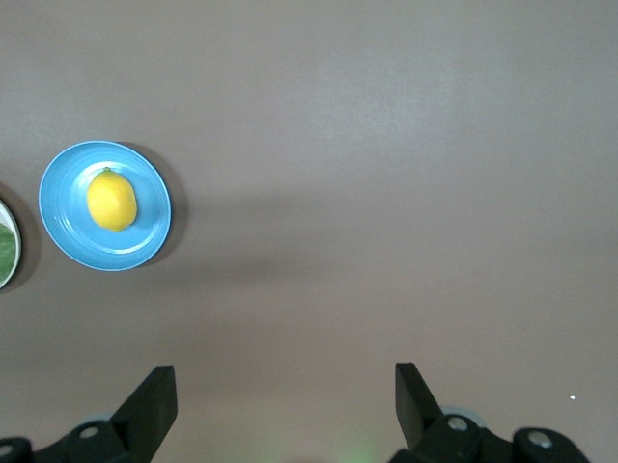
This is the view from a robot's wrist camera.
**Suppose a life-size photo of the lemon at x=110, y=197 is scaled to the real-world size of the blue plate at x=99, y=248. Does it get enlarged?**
Yes

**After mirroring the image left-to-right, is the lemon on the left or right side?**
Right

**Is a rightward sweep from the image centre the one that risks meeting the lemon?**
No

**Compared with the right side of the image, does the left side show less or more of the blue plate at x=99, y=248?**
More

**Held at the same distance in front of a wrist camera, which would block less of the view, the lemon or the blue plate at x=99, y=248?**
The lemon

